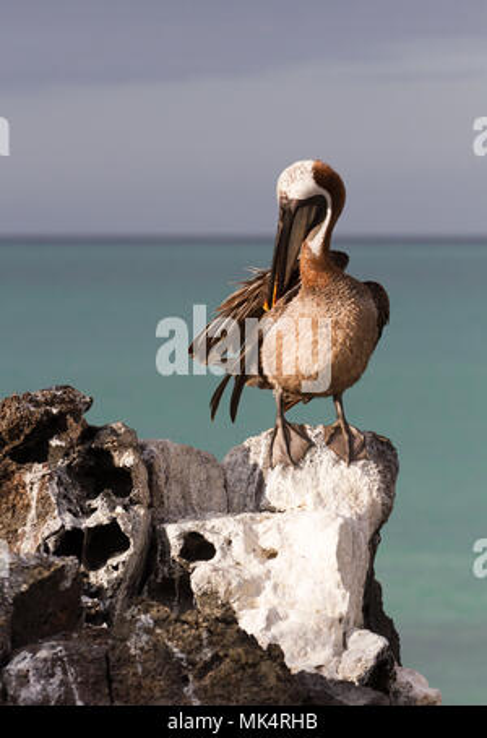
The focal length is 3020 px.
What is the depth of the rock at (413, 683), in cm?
1415.2
